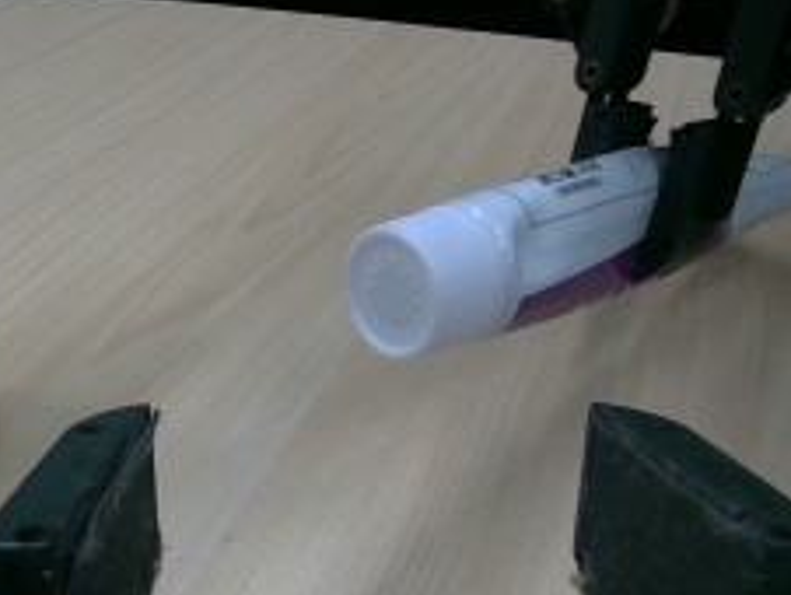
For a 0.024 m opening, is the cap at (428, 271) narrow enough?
No.
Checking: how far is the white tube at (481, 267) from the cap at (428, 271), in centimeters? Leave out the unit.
1.2
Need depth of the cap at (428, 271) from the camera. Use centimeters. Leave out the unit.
15.1
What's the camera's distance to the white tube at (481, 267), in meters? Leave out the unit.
0.155
